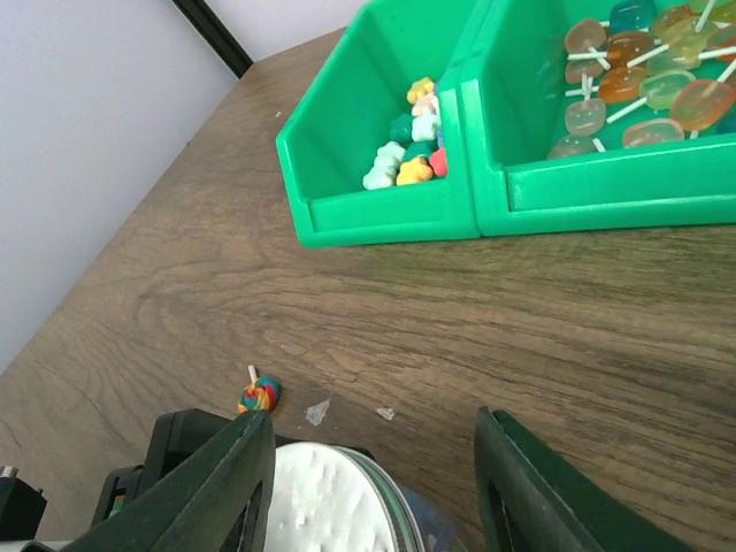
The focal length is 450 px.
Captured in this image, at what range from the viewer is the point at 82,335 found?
0.468 meters

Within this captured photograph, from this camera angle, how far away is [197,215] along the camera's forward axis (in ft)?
1.580

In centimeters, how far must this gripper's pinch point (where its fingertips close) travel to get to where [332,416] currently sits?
13.8

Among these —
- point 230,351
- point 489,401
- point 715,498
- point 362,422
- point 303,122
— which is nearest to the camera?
point 715,498

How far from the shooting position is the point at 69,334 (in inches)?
19.25

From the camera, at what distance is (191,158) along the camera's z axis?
615 millimetres

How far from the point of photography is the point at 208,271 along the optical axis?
39.0 cm

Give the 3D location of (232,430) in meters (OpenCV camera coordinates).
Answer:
(-0.024, 0.028, 0.081)

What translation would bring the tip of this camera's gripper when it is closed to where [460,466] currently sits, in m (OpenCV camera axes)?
(0.036, 0.041, 0.082)

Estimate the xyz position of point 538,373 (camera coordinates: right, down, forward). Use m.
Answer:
(0.070, 0.040, 0.182)

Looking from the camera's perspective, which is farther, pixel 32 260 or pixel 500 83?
pixel 32 260

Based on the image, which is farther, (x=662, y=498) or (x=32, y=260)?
(x=32, y=260)

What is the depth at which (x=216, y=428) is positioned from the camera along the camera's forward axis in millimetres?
182

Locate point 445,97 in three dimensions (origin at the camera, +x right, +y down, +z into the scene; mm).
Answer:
(35, -77, 193)

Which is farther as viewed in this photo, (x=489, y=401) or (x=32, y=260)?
(x=32, y=260)

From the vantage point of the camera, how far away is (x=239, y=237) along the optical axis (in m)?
0.396

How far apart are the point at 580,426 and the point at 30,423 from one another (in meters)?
0.471

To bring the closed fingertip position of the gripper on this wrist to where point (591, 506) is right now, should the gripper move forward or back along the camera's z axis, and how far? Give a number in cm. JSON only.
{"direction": "back", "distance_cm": 3.7}

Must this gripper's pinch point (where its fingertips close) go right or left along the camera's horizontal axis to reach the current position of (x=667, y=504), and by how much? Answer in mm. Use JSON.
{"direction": "right", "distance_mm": 91}

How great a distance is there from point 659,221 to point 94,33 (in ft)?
2.429

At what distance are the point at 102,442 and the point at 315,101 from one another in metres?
0.288

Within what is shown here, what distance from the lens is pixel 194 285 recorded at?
39.1cm

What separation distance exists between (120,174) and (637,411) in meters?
0.709

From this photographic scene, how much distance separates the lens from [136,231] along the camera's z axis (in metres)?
0.563

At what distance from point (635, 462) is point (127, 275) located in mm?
499

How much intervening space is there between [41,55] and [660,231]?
724 millimetres

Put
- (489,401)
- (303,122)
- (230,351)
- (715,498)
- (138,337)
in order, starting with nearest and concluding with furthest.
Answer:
(715,498) < (489,401) < (303,122) < (230,351) < (138,337)
